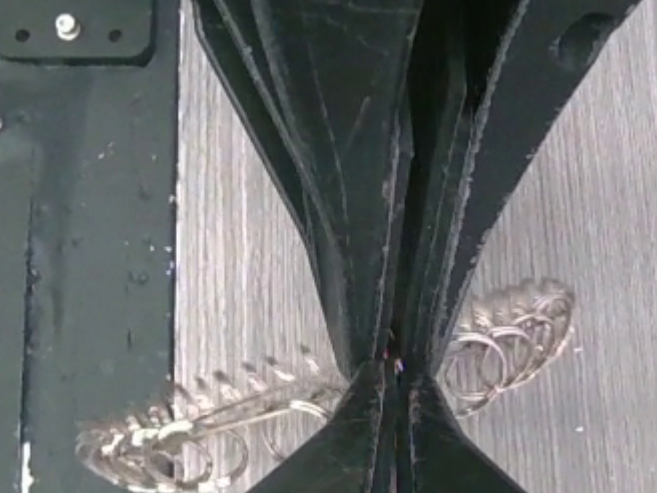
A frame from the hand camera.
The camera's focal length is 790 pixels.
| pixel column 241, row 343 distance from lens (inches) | 13.2 |
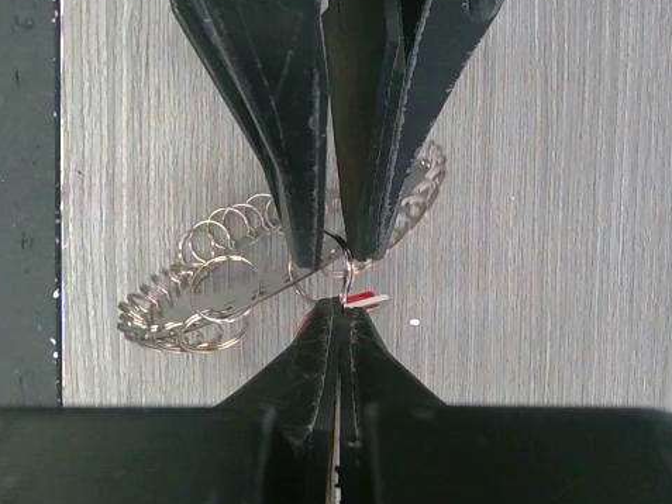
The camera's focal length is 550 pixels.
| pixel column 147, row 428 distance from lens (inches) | 1.3 |
